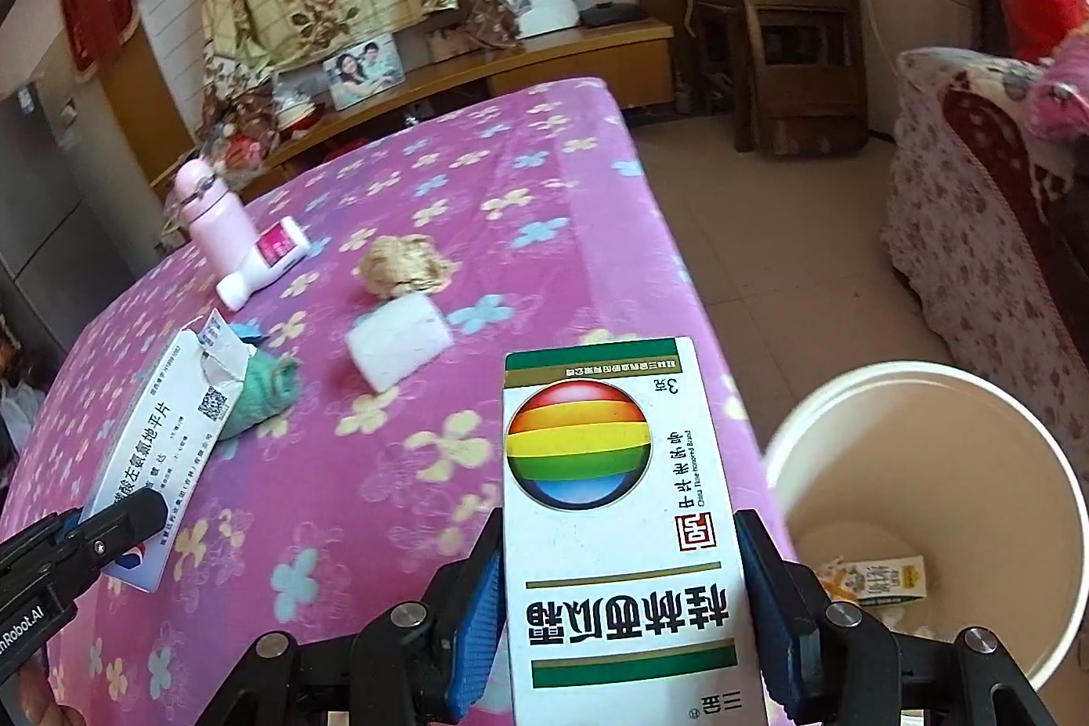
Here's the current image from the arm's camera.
Question: If you listed the objects in the order a Hebrew reader scans a line, which comes first, the rainbow ball or the white sponge block @ [404, 333]? Answer in JSON.
Answer: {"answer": "the rainbow ball"}

Question: Turning the picture 90 degrees anticlockwise into portrait, which half would hold the white bin @ [900, 460], the bottom or top? Answer in JSON.
Answer: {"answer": "top"}

Question: If the white sponge block @ [404, 333] were pushed sideways until it fit snugly against the rainbow ball, which way would it travel in the photo, left or right? Answer in JSON.
Answer: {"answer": "right"}

Question: At a constant speed, which of the white sponge block @ [404, 333] or the rainbow ball would the camera reach sooner if heading straight for it? Answer in JSON.
Answer: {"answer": "the rainbow ball"}

Question: Rebuilding this photo as paper cutout layers, should the white sponge block @ [404, 333] be placed in front of the rainbow ball? Answer in JSON.
Answer: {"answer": "no"}

